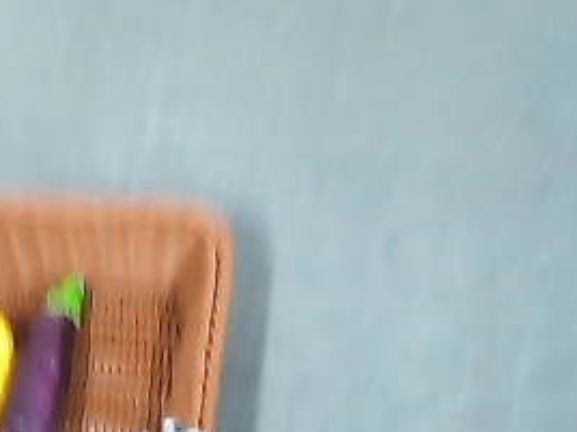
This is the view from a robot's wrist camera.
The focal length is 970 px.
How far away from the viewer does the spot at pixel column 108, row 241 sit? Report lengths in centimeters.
58.3
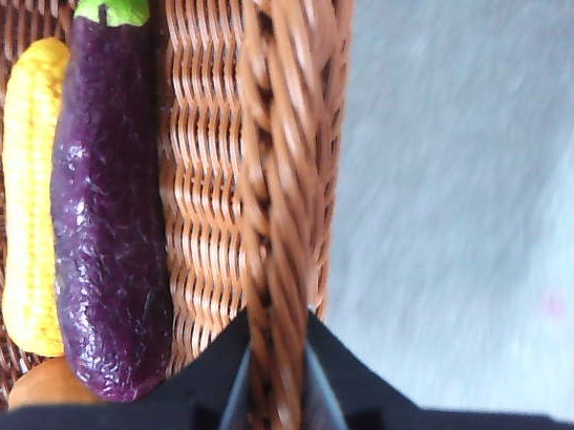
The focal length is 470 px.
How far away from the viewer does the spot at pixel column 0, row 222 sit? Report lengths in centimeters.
22.6
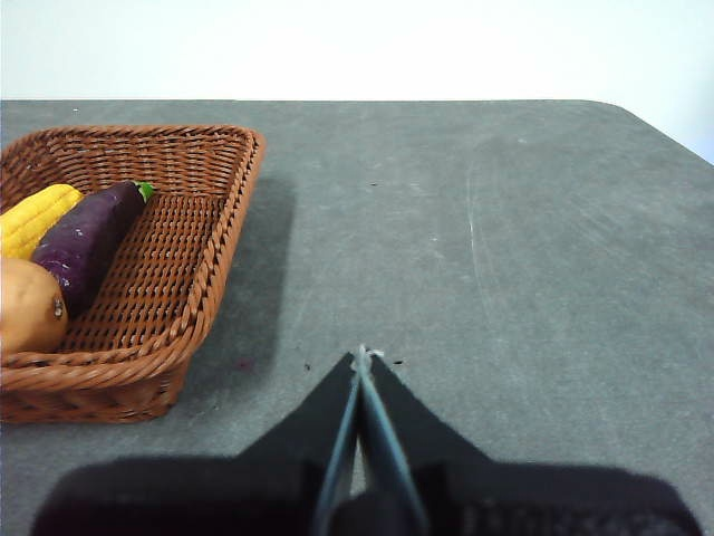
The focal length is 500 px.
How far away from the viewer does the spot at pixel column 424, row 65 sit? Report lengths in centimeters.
69.0
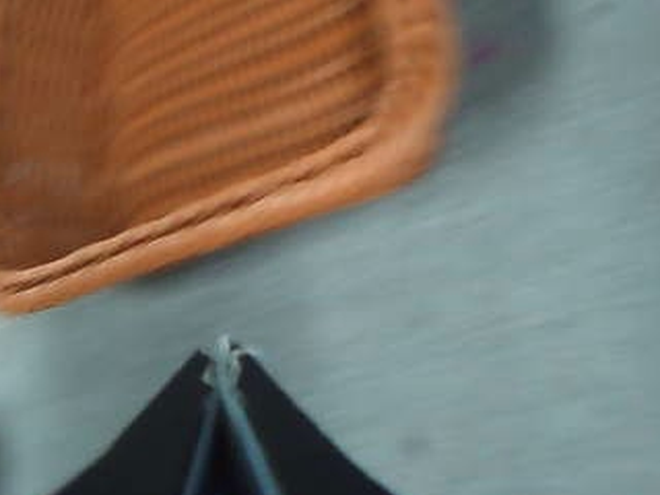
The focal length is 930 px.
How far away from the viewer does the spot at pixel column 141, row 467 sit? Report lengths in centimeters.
9.4
